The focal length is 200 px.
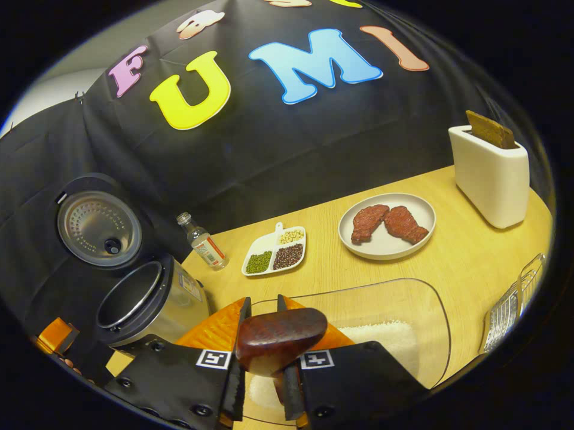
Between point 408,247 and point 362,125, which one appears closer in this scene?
point 408,247

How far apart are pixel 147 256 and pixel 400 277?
1.614 feet

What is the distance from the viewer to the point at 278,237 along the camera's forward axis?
52.4 centimetres

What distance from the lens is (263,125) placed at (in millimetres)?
522

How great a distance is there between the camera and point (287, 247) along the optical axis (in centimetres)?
45.9

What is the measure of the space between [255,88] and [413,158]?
1.832 ft

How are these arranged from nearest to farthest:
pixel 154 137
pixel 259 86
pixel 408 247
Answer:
pixel 408 247 < pixel 259 86 < pixel 154 137

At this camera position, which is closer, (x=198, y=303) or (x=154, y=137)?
(x=198, y=303)

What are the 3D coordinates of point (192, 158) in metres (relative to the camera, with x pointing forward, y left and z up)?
(0.592, 0.332, 0.232)

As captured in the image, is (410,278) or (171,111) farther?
(171,111)

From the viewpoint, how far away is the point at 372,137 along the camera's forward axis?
1.647 feet

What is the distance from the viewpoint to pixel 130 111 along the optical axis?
479 mm

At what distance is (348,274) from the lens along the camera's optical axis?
0.319m

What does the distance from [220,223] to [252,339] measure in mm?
728

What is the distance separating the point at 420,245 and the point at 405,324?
0.152 meters

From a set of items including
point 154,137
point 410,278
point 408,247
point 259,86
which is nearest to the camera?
point 410,278

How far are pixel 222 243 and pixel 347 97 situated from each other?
694 mm

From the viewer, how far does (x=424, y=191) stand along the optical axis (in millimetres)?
434

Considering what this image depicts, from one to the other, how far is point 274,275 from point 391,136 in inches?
22.34

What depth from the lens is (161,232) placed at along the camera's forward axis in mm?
697

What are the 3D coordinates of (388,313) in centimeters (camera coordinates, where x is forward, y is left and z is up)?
(20.9, -15.0, -15.6)

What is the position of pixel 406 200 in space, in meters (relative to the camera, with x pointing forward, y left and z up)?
(0.395, -0.291, 0.041)

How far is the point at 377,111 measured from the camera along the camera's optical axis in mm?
453
